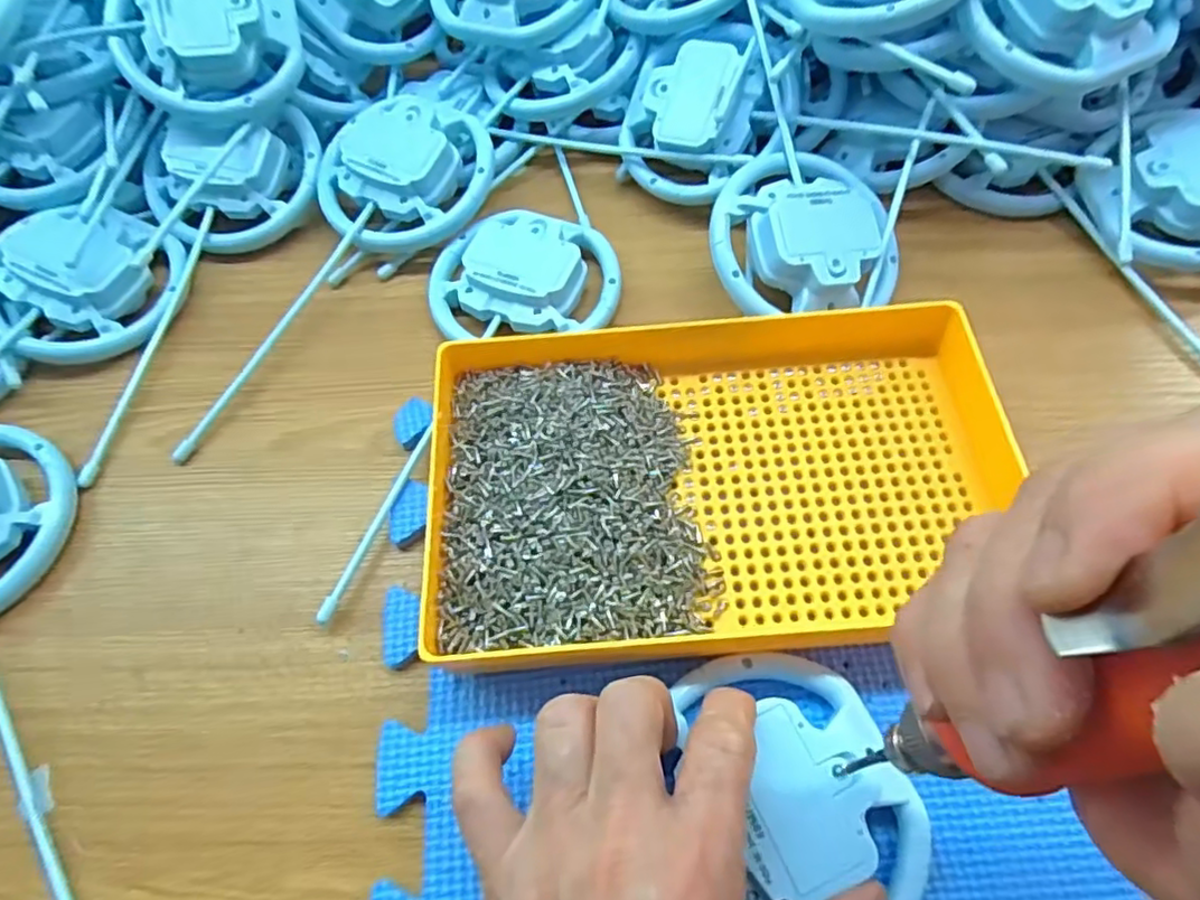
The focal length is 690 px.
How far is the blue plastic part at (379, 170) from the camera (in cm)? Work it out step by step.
Endpoints: (171, 457), (492, 183)
Actual span ≈ 23.6 cm
Span in pixels = √((492 - 171)² + (457 - 183)²) = 422 px
Distance from the camera = focal length × actual span / span in pixels = 690 × 23.6 / 422 = 38.6 cm
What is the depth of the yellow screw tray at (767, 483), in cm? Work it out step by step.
Endpoints: (425, 514), (1024, 464)
Actual span ≈ 26.9 cm
Span in pixels = √((1024 - 425)² + (514 - 464)²) = 601 px
Distance from the camera = focal length × actual span / span in pixels = 690 × 26.9 / 601 = 30.9 cm
